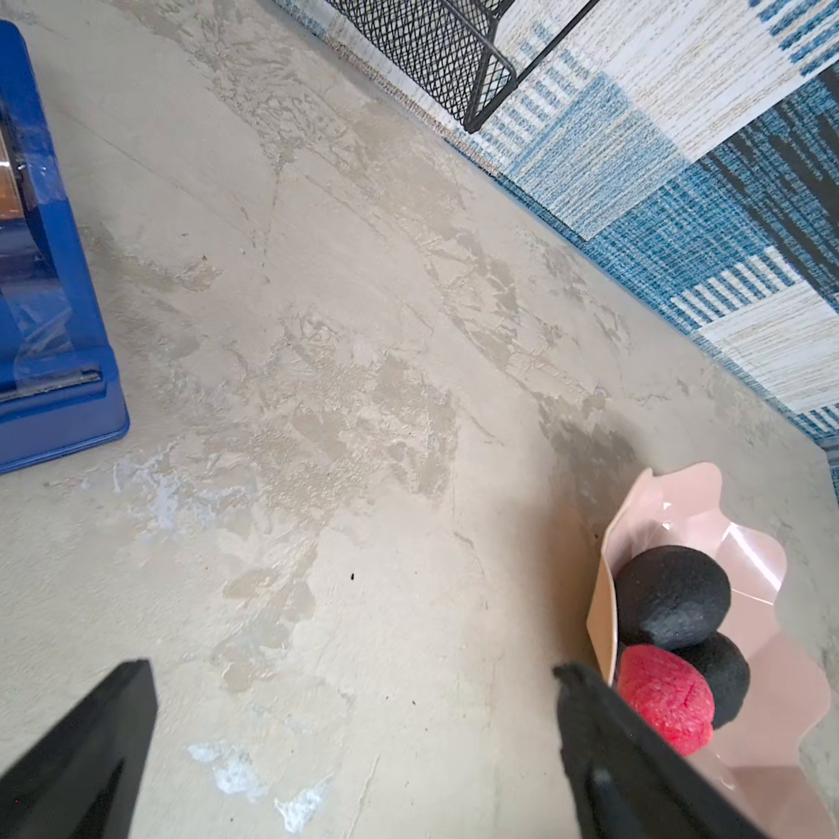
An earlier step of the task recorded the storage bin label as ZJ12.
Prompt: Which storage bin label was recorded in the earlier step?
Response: The recorded storage bin label was ZJ12.

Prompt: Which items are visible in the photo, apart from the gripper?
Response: Pink bowl, black and red balls, blue plastic object, black mesh basket, patterned textile

Prompt: Is the small red fruit seen at 667,708 positioned to the left or right of the gripper in this frame?
Response: right

Prompt: Along the direction of approach, how far does the small red fruit seen at 667,708 lie ahead of the tips in inches?
Response: 4.4

Prompt: After going 20 inches forward, am I still short of the pale-pink scalloped fruit bowl seen at 749,551?
Response: no

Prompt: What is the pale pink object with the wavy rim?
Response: It is a bowl.

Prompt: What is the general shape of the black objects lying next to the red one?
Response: Round, roughly spherical

